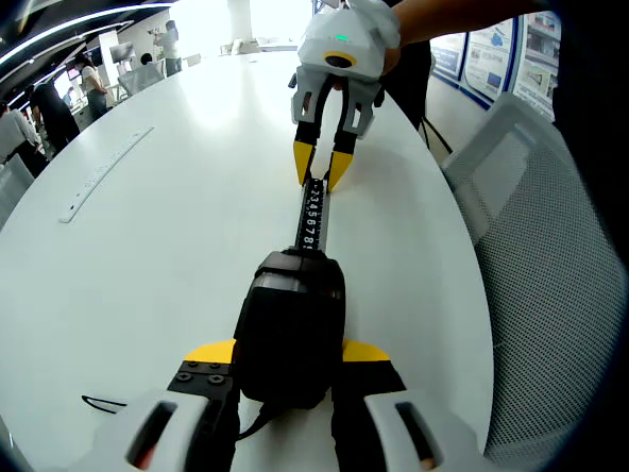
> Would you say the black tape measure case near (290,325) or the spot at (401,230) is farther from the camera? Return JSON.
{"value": "spot at (401,230)"}
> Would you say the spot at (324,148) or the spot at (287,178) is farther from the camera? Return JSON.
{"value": "spot at (324,148)"}
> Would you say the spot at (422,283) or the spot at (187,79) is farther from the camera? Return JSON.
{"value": "spot at (187,79)"}
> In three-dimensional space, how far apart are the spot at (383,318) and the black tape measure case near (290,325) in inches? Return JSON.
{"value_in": 4.3}
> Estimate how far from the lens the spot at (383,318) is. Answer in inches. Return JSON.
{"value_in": 6.6}
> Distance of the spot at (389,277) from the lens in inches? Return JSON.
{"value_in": 7.5}
